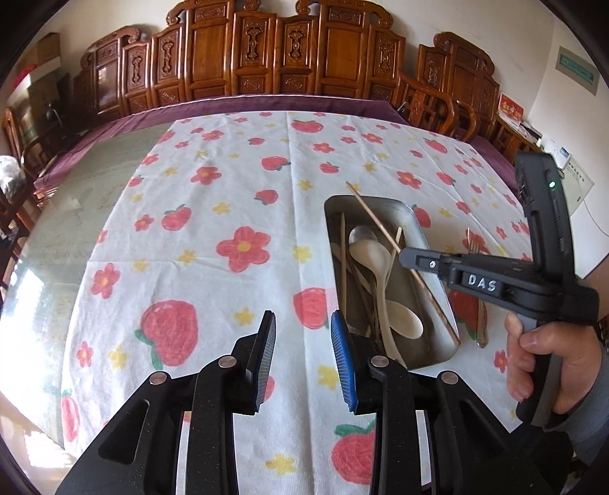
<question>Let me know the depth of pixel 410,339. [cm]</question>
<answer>Depth: 23.9 cm.</answer>
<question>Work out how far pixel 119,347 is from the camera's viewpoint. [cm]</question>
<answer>19.7 cm.</answer>
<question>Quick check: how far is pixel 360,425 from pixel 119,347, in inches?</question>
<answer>Around 11.0 in, point to point.</answer>
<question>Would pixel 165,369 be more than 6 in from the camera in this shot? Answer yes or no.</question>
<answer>Yes.</answer>
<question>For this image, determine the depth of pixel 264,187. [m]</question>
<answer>I'd say 0.361 m.</answer>
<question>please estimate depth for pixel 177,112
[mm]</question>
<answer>Maybe 840 mm.</answer>
